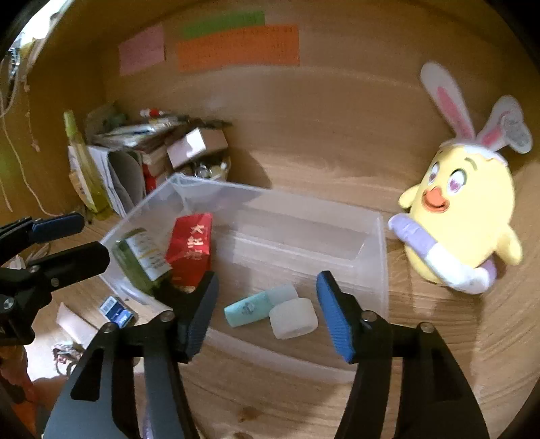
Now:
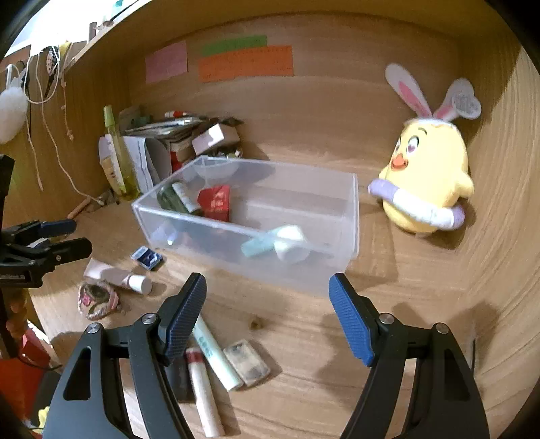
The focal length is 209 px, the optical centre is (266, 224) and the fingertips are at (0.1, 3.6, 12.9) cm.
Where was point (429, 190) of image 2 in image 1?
[469, 247]
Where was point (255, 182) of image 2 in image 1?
[246, 203]
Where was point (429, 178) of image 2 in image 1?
[472, 231]
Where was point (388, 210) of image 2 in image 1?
[413, 258]
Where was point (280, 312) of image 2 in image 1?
[274, 401]
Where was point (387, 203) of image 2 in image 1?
[413, 251]
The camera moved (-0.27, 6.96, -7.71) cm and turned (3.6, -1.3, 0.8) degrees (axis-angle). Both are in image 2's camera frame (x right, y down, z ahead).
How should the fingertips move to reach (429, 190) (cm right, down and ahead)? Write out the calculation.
Same point in image 1: (469, 247)
Lens distortion: too large to triangulate
Depth by eye: about 20.1 cm
Right of the camera: about 20.5 cm
Down from the camera: about -4.3 cm
From the fingertips = (right, down, depth) - fingertips = (20.5, -4.3, 20.1) - (0.1, 3.6, 12.9) = (20.4, -7.9, 7.2) cm
Between the fingers? no
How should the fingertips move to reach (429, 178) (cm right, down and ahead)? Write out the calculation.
Same point in image 1: (472, 231)
Lens distortion: too large to triangulate
Depth by eye: about 19.8 cm
Right of the camera: about 20.5 cm
Down from the camera: about -5.8 cm
From the fingertips = (right, down, depth) - fingertips = (20.5, -5.8, 19.8) - (0.1, 3.6, 12.9) = (20.4, -9.4, 6.9) cm
Between the fingers? no
